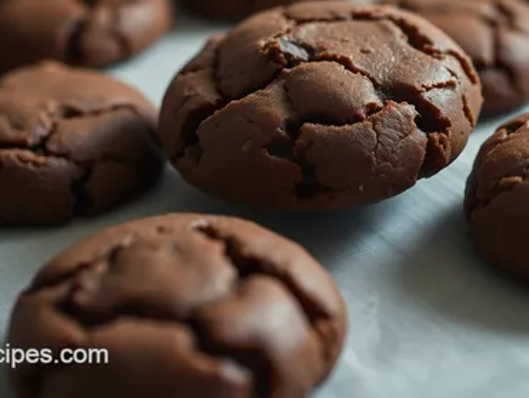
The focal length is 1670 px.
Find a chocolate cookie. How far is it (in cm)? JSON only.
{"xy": [320, 106], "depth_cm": 37.4}
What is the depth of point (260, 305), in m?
0.327
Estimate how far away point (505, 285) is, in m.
0.370
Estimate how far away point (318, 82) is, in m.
0.377
